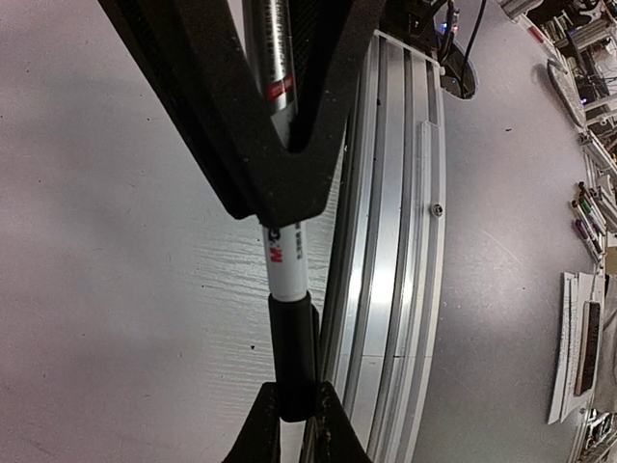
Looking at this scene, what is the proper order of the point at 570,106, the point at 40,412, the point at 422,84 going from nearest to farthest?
1. the point at 40,412
2. the point at 422,84
3. the point at 570,106

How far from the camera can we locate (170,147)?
0.204 metres

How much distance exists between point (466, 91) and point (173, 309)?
360 mm

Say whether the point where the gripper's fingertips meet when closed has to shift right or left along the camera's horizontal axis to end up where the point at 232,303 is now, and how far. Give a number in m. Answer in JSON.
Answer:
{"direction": "left", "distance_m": 0.044}

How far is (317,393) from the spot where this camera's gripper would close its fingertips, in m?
0.013

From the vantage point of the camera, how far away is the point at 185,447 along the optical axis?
0.572 feet

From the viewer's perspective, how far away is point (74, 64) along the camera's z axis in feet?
0.601

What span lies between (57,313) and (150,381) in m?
0.073

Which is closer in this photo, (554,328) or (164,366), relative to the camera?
(164,366)

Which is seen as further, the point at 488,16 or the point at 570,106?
the point at 570,106

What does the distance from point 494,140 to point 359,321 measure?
264mm

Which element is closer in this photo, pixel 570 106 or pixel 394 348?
pixel 394 348

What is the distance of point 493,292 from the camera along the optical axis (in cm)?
28.1

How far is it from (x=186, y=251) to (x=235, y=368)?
0.082 meters

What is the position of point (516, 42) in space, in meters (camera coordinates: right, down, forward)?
(0.373, -0.315, 0.421)

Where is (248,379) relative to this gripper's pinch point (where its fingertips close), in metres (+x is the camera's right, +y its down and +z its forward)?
(-0.035, 0.050, 0.105)

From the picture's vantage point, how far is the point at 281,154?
6.0 cm

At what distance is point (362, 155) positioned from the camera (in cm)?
25.1

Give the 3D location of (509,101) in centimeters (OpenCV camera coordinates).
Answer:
(28.1, -16.6, 35.9)

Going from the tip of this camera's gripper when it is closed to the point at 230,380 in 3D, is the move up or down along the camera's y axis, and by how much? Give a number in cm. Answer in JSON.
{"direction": "down", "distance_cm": 4.9}

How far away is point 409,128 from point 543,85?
400 mm

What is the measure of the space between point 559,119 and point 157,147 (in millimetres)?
617

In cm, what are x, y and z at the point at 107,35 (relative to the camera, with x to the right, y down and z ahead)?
(-15.0, -14.8, 19.5)

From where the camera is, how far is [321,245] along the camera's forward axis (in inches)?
9.23

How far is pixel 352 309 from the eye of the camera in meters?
0.224

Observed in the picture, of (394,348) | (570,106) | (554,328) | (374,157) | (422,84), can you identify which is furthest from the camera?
(570,106)

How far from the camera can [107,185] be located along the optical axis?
0.605 ft
